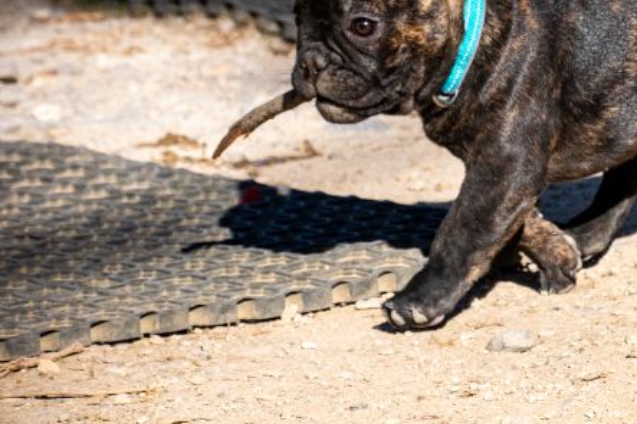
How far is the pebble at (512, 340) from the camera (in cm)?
400.8
